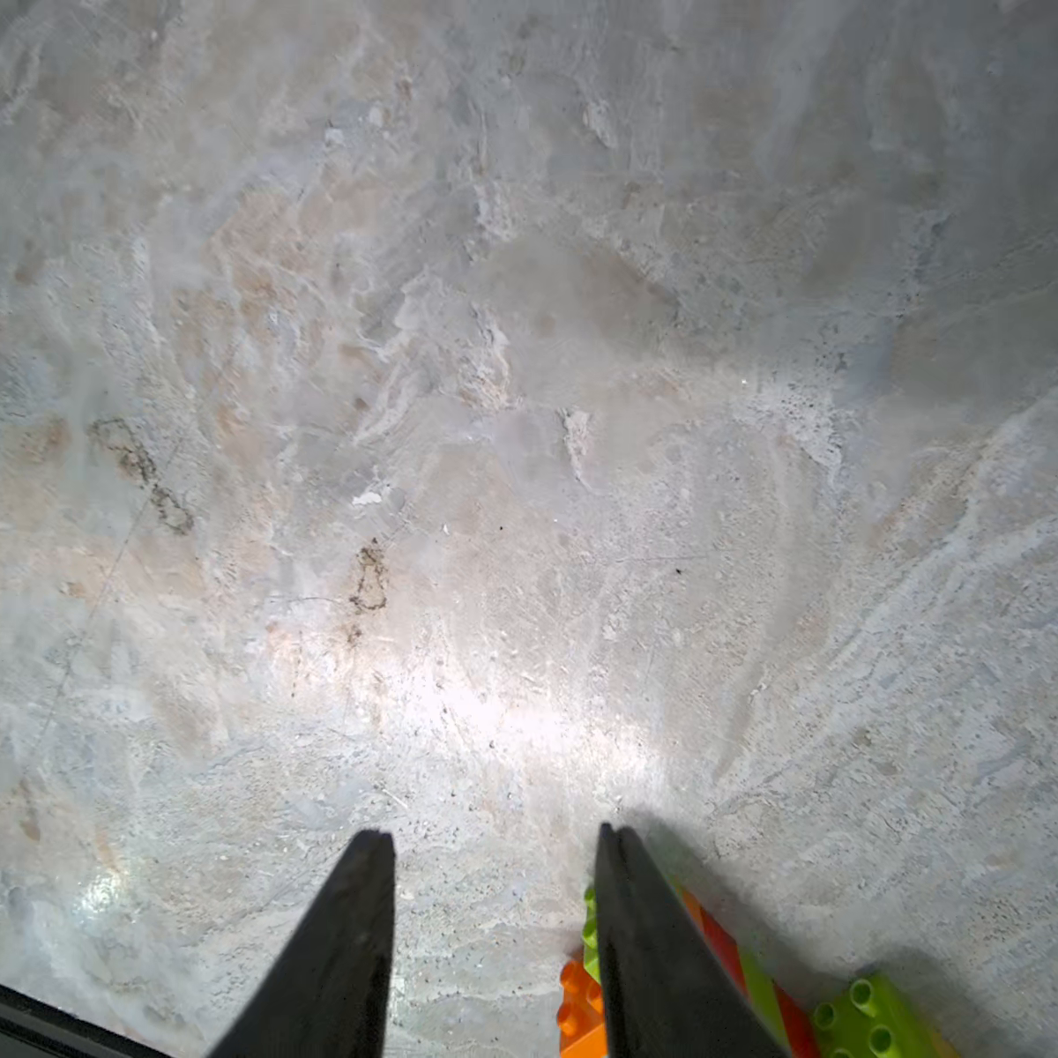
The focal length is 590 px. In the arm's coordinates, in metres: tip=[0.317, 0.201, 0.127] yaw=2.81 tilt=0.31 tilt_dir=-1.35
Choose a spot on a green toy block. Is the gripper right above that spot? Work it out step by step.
Green toy block: at (875, 1016)
Spot straight below the gripper: (546, 601)
Offset right in the picture ≈ 0.120 m
Offset up in the picture ≈ -0.133 m
Picture right, in the arm's axes = (cos(yaw), sin(yaw)) = (cos(2.81), sin(2.81)) = (-0.946, 0.326)
Picture up, in the arm's axes = (-sin(yaw), cos(yaw)) = (-0.326, -0.946)
Move = offset right × picture right + offset up × picture up = 0.120 × (-0.946, 0.326) + (-0.133) × (-0.326, -0.946) = (-0.070, 0.165) m
Target = tip + move = (0.317, 0.201) + (-0.070, 0.165) = (0.247, 0.366) m
Length of the move = √((-0.070)² + 0.165²) = 0.179 m
Lined up (within 0.02 m)? 0.179 ≥ 0.02, so no
